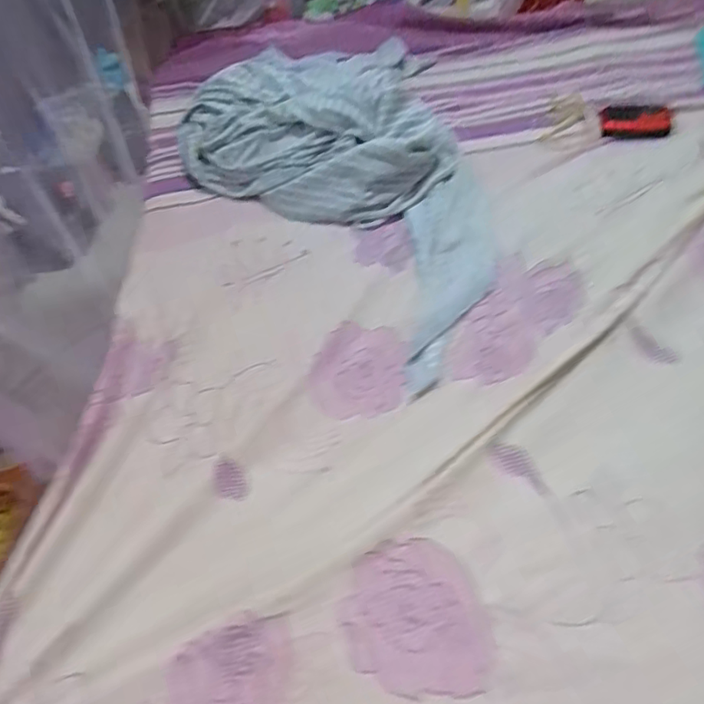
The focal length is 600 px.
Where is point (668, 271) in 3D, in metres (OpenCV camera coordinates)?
(0.424, -0.108, 0.807)

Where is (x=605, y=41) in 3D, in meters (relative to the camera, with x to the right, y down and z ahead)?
(0.497, -0.609, 1.179)

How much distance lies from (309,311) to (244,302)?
0.319 ft

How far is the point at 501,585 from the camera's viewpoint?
0.59 meters

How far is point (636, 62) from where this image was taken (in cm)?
113.7

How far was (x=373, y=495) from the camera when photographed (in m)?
0.66

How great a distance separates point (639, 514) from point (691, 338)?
0.831ft

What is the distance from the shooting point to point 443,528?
2.053 feet

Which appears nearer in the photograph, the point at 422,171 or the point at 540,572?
the point at 540,572

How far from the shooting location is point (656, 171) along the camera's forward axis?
94.4 centimetres

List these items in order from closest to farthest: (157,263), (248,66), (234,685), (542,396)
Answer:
(234,685), (542,396), (157,263), (248,66)

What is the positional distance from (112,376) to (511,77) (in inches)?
35.58

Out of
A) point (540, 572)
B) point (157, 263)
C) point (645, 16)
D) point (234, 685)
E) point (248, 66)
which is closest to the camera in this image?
point (234, 685)

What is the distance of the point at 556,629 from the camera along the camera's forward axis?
0.57m

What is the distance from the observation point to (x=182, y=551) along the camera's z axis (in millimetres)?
626

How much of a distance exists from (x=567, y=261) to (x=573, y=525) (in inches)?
15.14

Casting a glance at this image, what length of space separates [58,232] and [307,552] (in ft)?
4.21

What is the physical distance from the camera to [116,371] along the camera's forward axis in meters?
0.79

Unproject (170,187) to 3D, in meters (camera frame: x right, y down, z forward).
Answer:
(-0.303, -0.275, 1.005)

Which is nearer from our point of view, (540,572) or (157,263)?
(540,572)

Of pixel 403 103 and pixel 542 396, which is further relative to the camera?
pixel 403 103

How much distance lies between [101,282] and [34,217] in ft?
0.84

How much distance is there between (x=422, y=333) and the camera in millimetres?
794
